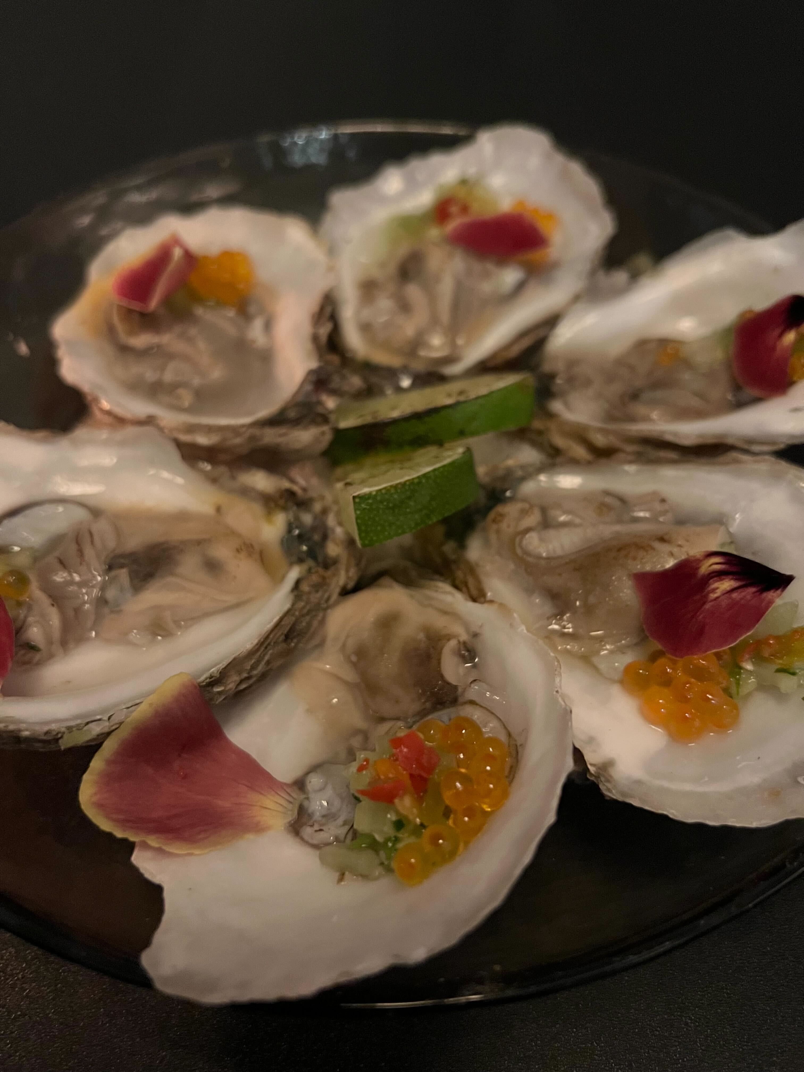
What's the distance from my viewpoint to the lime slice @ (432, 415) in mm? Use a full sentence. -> Looking through the camera, the lime slice @ (432, 415) is about 195 millimetres away.
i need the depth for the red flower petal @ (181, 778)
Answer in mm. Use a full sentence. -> The red flower petal @ (181, 778) sits 153 millimetres from the camera.
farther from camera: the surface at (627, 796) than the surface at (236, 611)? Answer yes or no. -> no
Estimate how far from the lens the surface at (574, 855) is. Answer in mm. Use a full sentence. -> Measured from the camera, the surface at (574, 855) is 161 millimetres away.
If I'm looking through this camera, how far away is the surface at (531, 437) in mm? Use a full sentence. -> The estimated depth of the surface at (531, 437) from the camera is 218 millimetres.
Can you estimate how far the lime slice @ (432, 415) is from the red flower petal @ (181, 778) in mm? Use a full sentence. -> Between the red flower petal @ (181, 778) and the lime slice @ (432, 415), the distance is 89 millimetres.
